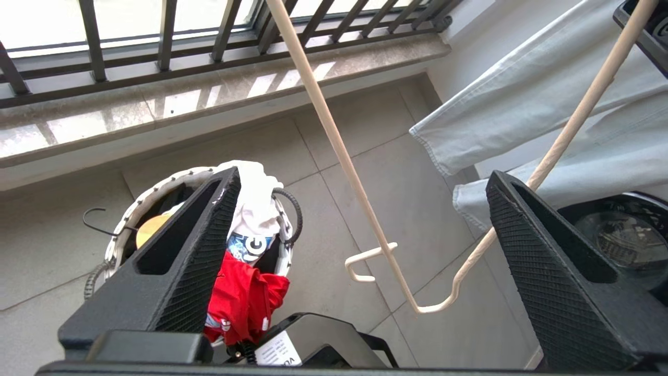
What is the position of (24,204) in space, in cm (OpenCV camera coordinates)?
(-81.5, 2.9, 87.8)

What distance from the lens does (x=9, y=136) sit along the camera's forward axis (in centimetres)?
67.3

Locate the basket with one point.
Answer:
(112,250)

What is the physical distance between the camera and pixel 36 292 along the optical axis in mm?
852

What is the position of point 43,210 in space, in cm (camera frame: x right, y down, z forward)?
(-78.1, 4.3, 89.5)

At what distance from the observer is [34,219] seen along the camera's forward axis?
2.894ft

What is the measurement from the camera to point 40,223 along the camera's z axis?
0.887m

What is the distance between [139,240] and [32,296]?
0.440 metres

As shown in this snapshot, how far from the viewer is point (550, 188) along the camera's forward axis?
83.3cm

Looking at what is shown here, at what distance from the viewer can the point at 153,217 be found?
28.91 inches

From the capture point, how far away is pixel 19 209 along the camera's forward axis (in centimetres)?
87.1

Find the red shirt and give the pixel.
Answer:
(241,300)

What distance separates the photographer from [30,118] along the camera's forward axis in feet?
2.280
